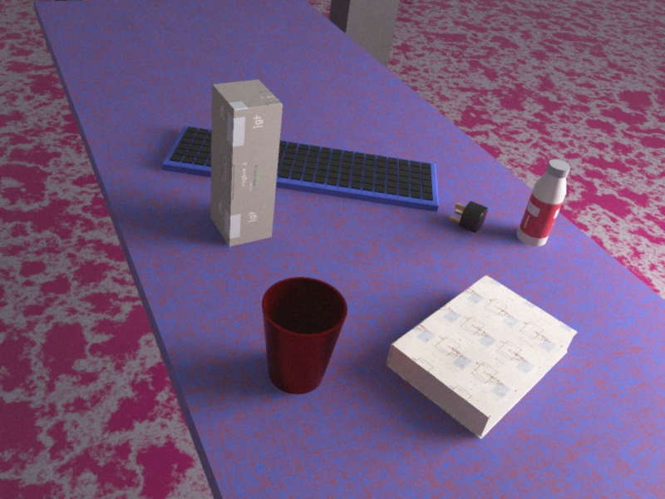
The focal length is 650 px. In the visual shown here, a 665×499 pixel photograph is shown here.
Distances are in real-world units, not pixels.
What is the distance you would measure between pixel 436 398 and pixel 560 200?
383mm

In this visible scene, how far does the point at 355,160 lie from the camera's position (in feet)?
3.558

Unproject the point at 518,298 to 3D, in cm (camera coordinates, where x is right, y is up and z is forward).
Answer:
(23.5, -6.2, 82.7)

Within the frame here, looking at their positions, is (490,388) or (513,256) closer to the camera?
(490,388)

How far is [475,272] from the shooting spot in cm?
91.6

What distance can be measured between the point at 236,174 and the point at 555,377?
461 millimetres

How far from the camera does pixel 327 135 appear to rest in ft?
3.858

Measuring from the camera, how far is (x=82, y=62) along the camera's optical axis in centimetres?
128.4

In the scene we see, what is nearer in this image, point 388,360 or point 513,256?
point 388,360

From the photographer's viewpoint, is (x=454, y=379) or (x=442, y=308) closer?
(x=454, y=379)

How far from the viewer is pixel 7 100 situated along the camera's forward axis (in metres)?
2.391

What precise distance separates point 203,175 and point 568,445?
25.30 inches

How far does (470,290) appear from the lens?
0.827 m

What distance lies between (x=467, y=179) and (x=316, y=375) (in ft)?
1.806

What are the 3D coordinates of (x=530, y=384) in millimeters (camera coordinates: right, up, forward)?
(228, -155, 751)

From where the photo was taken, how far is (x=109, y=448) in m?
1.329

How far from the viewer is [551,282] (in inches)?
36.19
